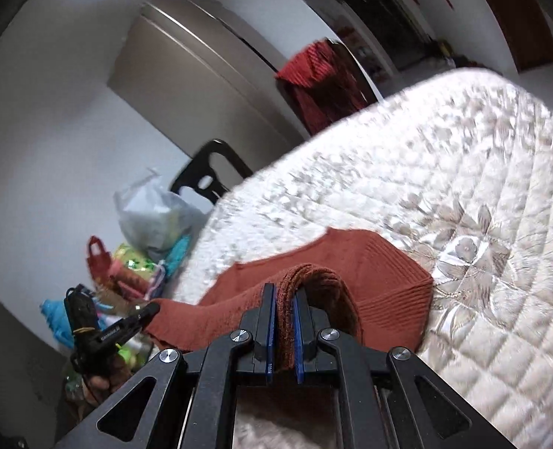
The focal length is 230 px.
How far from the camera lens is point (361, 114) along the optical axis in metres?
0.43

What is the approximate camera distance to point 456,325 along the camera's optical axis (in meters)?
0.11

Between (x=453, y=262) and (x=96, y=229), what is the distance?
1.16m

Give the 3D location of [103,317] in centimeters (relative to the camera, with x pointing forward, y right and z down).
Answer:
(53.3, -55.5, 28.9)

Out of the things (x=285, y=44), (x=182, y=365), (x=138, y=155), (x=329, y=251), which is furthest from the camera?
(x=285, y=44)

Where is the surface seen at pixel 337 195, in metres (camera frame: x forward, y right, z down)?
(0.318, 0.087, -0.042)

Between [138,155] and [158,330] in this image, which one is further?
[138,155]

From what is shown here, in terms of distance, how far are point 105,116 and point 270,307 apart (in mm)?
1458

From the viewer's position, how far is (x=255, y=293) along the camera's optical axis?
13.8 centimetres

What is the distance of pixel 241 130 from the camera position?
1.10m

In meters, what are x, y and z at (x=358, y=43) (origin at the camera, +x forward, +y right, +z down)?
(2.056, 1.002, -2.263)

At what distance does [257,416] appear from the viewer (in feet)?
0.56

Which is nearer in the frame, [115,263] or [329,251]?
[329,251]

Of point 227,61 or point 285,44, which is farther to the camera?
point 285,44

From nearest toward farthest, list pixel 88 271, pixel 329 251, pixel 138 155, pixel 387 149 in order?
pixel 329 251
pixel 387 149
pixel 88 271
pixel 138 155

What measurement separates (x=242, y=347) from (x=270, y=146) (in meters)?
1.14

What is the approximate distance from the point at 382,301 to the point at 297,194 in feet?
0.90

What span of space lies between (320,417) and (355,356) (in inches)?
5.09

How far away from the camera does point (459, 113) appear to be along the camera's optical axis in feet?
0.72

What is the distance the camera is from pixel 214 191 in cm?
94.5

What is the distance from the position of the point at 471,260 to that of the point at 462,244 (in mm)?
17

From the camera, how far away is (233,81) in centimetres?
90.5

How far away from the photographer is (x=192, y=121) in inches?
43.89
